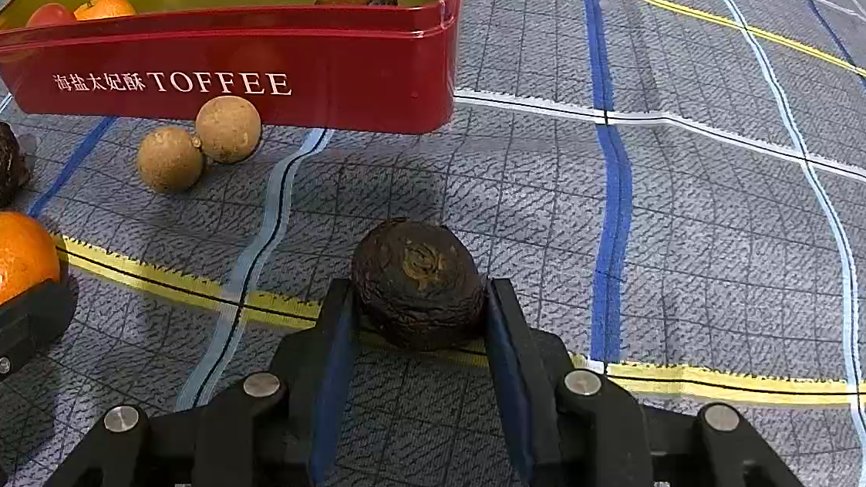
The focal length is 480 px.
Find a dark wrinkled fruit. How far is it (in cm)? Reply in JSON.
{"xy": [416, 279], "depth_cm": 11.1}
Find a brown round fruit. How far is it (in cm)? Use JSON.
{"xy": [167, 160], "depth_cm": 13.9}
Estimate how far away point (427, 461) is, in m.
0.102
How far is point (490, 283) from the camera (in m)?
0.115
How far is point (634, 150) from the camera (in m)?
0.167
